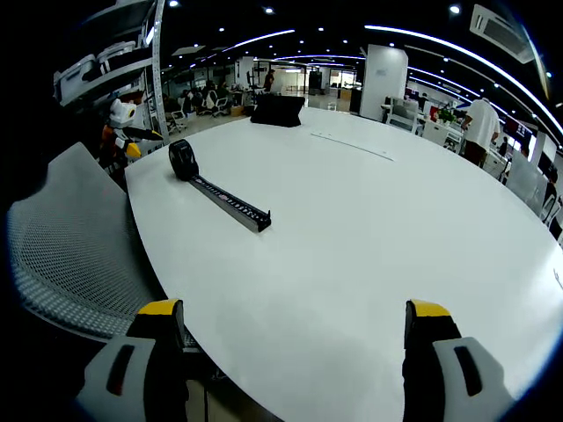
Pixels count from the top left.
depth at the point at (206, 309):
0.167m.
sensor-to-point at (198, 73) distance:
4.257m.
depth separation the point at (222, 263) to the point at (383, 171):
0.196m.
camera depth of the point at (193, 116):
4.191m.
